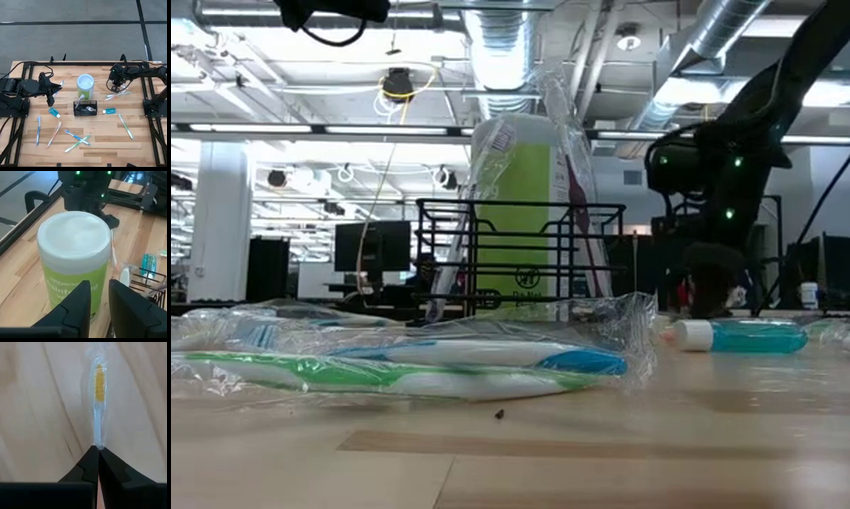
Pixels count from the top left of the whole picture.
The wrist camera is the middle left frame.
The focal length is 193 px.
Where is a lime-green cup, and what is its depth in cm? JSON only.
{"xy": [73, 264], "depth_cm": 24.3}
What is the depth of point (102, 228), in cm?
27.6
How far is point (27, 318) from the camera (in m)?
0.403
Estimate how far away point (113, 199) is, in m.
0.708
